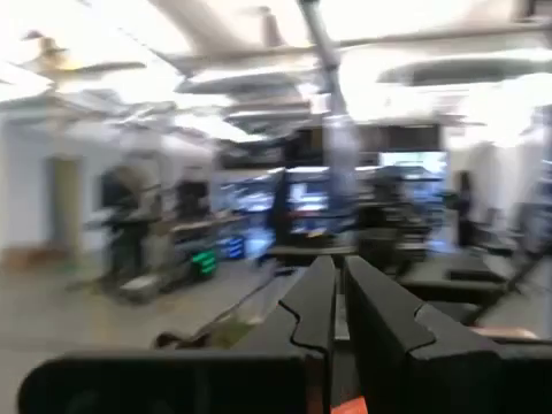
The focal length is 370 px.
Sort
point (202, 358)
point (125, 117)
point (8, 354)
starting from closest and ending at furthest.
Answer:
point (202, 358) < point (8, 354) < point (125, 117)

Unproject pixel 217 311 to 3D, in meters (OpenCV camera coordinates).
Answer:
(-0.580, 1.053, 3.813)

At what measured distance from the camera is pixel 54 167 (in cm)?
533.4

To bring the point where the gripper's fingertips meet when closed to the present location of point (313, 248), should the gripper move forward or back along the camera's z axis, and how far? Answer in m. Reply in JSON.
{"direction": "forward", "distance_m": 1.159}

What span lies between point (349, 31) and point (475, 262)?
137.22 inches

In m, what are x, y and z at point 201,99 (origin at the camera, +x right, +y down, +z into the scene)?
(-0.959, -1.405, 4.972)

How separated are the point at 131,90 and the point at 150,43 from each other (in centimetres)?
82.9

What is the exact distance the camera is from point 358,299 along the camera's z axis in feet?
0.279

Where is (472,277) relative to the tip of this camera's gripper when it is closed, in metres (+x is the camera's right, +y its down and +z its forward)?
(0.558, 0.188, 0.938)

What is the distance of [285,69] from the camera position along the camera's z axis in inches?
180.50

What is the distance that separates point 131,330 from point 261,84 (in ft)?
10.426

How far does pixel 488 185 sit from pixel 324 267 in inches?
176.86

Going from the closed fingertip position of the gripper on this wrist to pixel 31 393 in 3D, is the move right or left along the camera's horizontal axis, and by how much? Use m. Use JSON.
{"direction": "left", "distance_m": 0.043}

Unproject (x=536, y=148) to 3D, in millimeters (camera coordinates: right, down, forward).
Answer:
(2785, -623, 3742)

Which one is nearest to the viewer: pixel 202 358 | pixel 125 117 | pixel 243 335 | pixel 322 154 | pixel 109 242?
pixel 202 358

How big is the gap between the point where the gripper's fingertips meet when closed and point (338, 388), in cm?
55.5

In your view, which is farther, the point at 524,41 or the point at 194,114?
the point at 194,114

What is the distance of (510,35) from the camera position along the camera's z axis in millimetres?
3808

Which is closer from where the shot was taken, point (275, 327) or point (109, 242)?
point (275, 327)

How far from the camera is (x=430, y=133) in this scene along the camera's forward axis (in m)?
4.281

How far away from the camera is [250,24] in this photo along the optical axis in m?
4.074

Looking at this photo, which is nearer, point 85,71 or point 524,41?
point 524,41

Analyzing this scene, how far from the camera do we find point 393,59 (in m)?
4.181

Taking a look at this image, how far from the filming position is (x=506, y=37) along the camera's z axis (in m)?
3.818

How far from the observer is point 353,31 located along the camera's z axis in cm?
396.3

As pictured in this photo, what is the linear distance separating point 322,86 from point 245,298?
2694 mm

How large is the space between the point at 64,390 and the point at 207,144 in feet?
18.030
